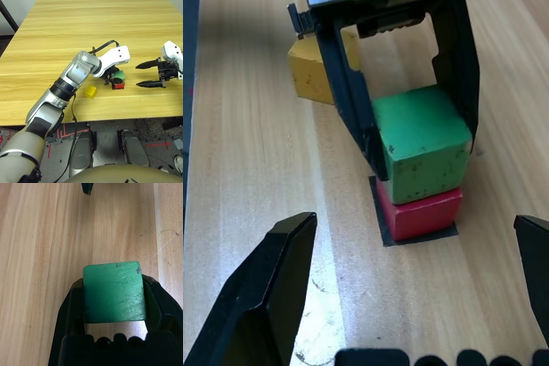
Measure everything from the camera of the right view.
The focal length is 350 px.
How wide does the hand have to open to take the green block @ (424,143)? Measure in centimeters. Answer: 4.3
